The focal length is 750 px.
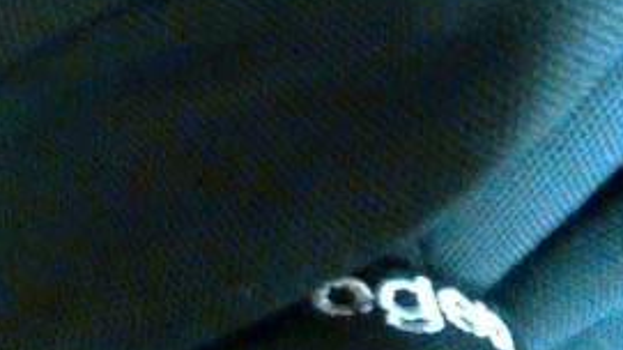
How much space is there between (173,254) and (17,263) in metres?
0.018

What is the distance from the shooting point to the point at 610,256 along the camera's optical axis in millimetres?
98

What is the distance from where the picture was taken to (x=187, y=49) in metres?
0.070

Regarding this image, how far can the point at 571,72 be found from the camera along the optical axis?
2.62 inches

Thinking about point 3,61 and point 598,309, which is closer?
point 3,61

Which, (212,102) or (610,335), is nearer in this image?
(212,102)

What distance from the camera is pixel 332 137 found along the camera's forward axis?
0.071 meters

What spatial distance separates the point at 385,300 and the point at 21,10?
1.85 inches

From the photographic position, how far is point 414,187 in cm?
7.0

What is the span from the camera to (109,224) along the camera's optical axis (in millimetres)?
75

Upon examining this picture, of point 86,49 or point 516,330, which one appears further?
point 516,330

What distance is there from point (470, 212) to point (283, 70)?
0.094ft

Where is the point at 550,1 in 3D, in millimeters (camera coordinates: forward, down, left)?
(64, -14, -20)

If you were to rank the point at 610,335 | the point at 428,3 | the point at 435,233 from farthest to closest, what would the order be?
the point at 610,335, the point at 435,233, the point at 428,3

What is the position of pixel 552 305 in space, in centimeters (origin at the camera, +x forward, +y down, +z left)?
(10.1, 1.7, -3.1)

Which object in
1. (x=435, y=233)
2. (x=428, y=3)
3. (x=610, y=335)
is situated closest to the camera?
(x=428, y=3)

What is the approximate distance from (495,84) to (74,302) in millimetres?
46

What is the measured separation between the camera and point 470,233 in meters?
0.088

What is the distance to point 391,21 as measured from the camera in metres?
0.067

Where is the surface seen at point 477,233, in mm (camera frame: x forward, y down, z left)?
(88, 7, -19)

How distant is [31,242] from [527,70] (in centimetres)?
5.2

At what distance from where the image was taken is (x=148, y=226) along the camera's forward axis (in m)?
0.074
